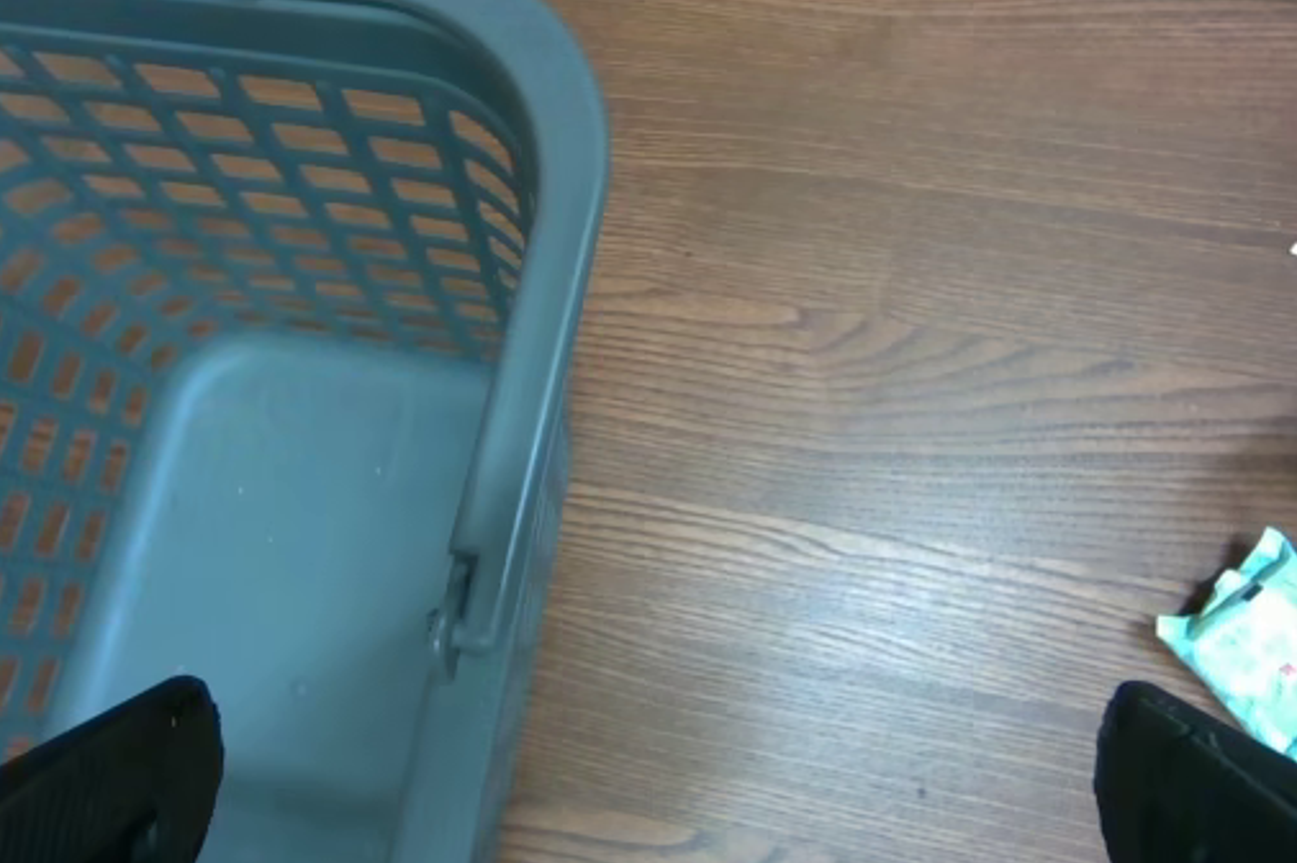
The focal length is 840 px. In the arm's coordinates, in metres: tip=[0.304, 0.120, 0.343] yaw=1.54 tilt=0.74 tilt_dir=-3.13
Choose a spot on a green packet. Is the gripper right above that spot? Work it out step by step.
Green packet: at (1293, 661)
Going straight down, the gripper lands at: (675, 684)
Offset right in the picture ≈ 0.293 m
Offset up in the picture ≈ 0.011 m
Picture right, in the arm's axes = (cos(yaw), sin(yaw)) = (cos(1.54), sin(1.54)) = (0.031, 1.000)
Picture up, in the arm's axes = (-sin(yaw), cos(yaw)) = (-1.000, 0.031)
Move = offset right · picture right + offset up · picture up = 0.293 · (0.031, 1.000) + 0.011 · (-1.000, 0.031) = (-0.002, 0.293) m
New position = tip + move = (0.304, 0.120) + (-0.002, 0.293) = (0.302, 0.413) m
Distance to move = √((-0.002)² + 0.293²) = 0.293 m
Lined up (within 0.02 m)? 0.293 ≥ 0.02, so no
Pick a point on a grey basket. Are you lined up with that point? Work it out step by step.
Grey basket: at (214, 193)
Going straight down, the gripper lands at: (675, 684)
Offset right in the picture ≈ -0.188 m
Offset up in the picture ≈ 0.193 m
Picture right, in the arm's axes = (cos(yaw), sin(yaw)) = (cos(1.54), sin(1.54)) = (0.031, 1.000)
Picture up, in the arm's axes = (-sin(yaw), cos(yaw)) = (-1.000, 0.031)
Move = offset right · picture right + offset up · picture up = -0.188 · (0.031, 1.000) + 0.193 · (-1.000, 0.031) = (-0.199, -0.182) m
New position = tip + move = (0.304, 0.120) + (-0.199, -0.182) = (0.105, -0.062) m
Distance to move = √((-0.199)² + (-0.182)²) = 0.270 m
Lined up (within 0.02 m)? 0.270 ≥ 0.02, so no
